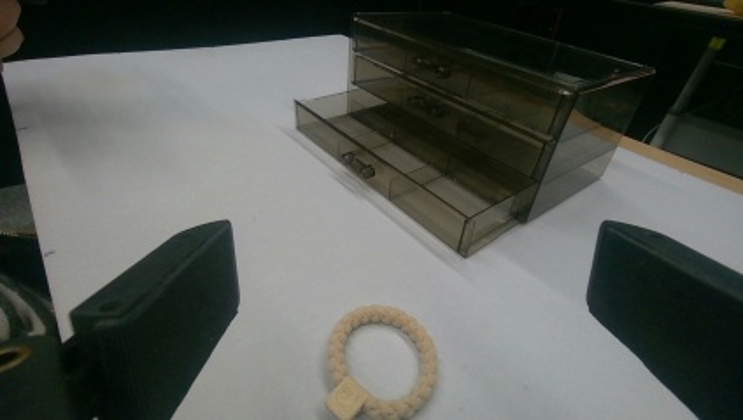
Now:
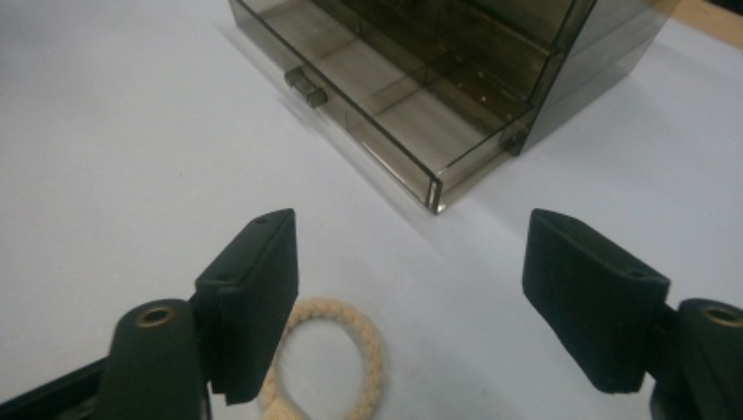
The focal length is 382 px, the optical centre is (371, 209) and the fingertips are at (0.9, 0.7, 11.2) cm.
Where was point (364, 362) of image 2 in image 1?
[419, 355]
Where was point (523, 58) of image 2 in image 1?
[524, 147]
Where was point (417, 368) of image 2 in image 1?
[465, 364]
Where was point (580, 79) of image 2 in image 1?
[567, 168]
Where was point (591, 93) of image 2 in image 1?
[574, 185]
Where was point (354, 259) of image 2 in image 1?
[402, 284]
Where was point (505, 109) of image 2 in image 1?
[514, 183]
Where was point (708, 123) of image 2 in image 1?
[668, 212]
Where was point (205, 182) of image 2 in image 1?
[273, 225]
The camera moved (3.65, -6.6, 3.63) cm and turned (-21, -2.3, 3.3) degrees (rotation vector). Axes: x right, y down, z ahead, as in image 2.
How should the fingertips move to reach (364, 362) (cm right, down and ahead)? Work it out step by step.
In image 1: (419, 355)
Lens distortion: small
Corrected for the turn = (419, 355) rotated by (21, 2.3, -3.3) degrees = (435, 206)
Shift in y = 206 - 362 = -156 px
Pixels from centre = 206 - 209 = -3 px
Depth = (focal length * move down - pixels from centre * move ahead) / shift = (382 * (-6.6) - (-3) * 3.63) / (-156) = (-2521.2 - (-10.89)) / (-156) = -2510.31 / (-156) = 16.1 cm
Right of the camera = (x - centre x) * depth / focal length = (364 - 371) * 16.1 / 382 = -0.3 cm
Down from the camera = (y - centre y) * depth / focal length = (362 - 209) * 16.1 / 382 = 6.4 cm
Offset = (right, down, depth) - fingertips = (-0.3, 6.4, 16.1) - (0.9, 0.7, 11.2) = (-1.2, 5.7, 4.9) cm
Is that point where the fingertips would close? no
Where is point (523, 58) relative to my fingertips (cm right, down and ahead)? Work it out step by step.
In image 1: (524, 147)
Lens distortion: small
Corrected for the turn = (524, 147) rotated by (21, 2.3, -3.3) degrees = (558, -28)
Shift in y = -28 - 58 = -86 px
Pixels from centre = -28 - 209 = -237 px
Depth = (focal length * move down - pixels from centre * move ahead) / shift = (382 * (-6.6) - (-237) * 3.63) / (-86) = (-2521.2 - (-860.31)) / (-86) = -1660.89 / (-86) = 19.3 cm
Right of the camera = (x - centre x) * depth / focal length = (523 - 371) * 19.3 / 382 = 7.7 cm
Down from the camera = (y - centre y) * depth / focal length = (58 - 209) * 19.3 / 382 = -7.6 cm
Offset = (right, down, depth) - fingertips = (7.7, -7.6, 19.3) - (0.9, 0.7, 11.2) = (6.8, -8.3, 8.1) cm
Is that point where the fingertips would close? no
